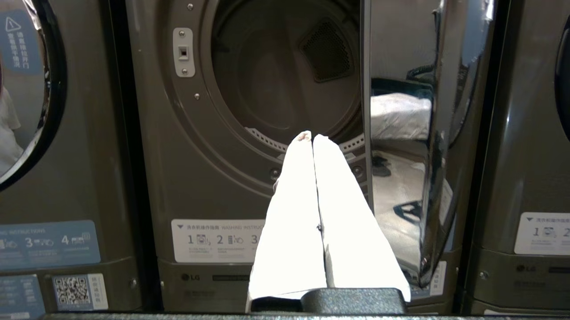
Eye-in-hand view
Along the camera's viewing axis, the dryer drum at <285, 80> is 25.7 inches out.
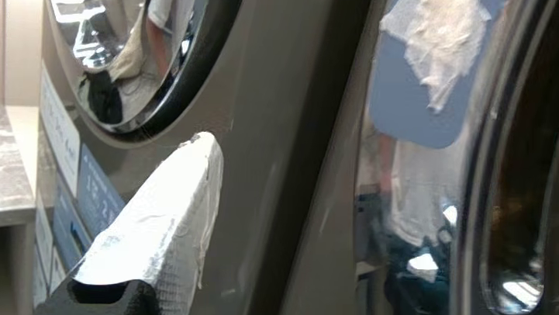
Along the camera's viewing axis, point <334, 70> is 14.8 inches out.
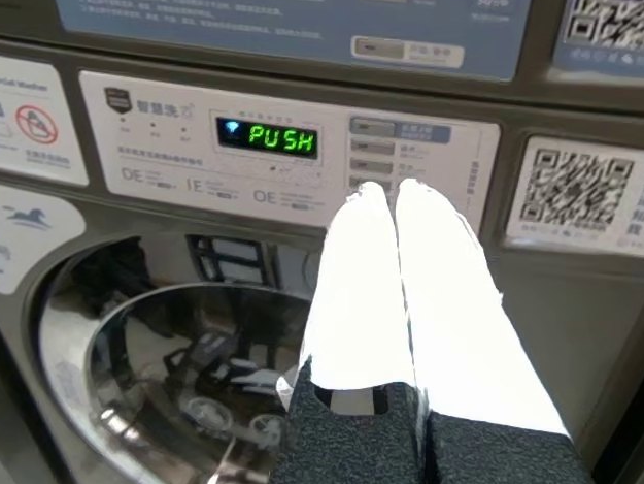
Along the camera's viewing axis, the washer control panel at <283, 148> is 18.1 inches out.
